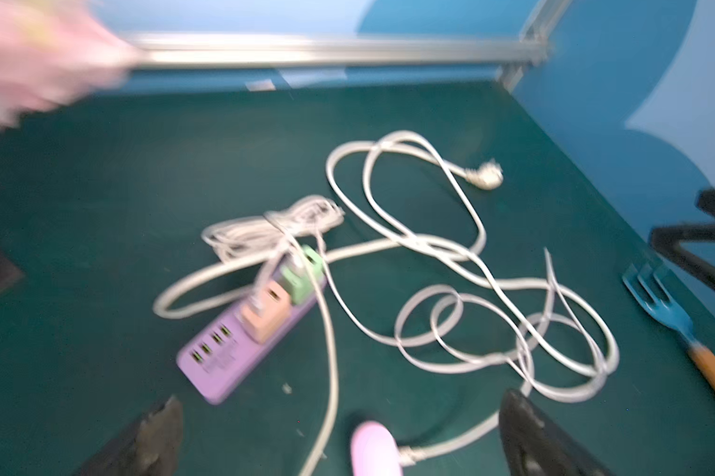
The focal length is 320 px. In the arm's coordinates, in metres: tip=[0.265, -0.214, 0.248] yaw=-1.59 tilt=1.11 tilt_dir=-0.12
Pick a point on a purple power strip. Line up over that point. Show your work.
Purple power strip: at (233, 357)
Where the gripper would land: (286, 442)
Gap right in the picture ≈ -0.055 m
Gap up in the picture ≈ 0.059 m
Picture right, in the arm's axes = (cos(yaw), sin(yaw)) = (cos(-1.59), sin(-1.59)) = (-0.019, -1.000)
Picture up, in the arm's axes = (-sin(yaw), cos(yaw)) = (1.000, -0.019)
Move = gap right × picture right + gap up × picture up = -0.055 × (-0.019, -1.000) + 0.059 × (1.000, -0.019) = (0.060, 0.054) m
Target = tip + move = (0.265, -0.214) + (0.060, 0.054) = (0.325, -0.160) m
Length of the move = √(0.060² + 0.054²) = 0.081 m
Lined up before the move (within 0.02 m)? 0.081 ≥ 0.02, so no
